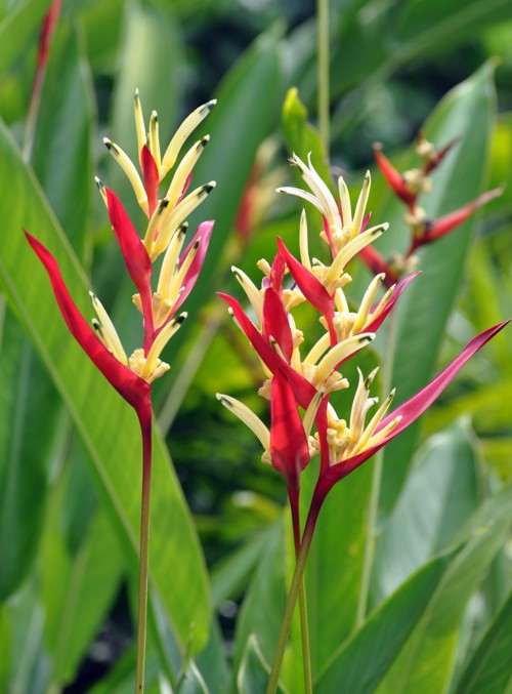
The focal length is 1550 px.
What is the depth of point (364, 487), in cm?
95.9
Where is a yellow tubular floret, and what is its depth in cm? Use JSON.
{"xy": [183, 135], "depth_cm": 65.4}
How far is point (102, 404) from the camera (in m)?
0.937
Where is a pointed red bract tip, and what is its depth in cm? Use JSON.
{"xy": [90, 338], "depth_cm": 64.1}
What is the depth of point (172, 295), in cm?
65.0
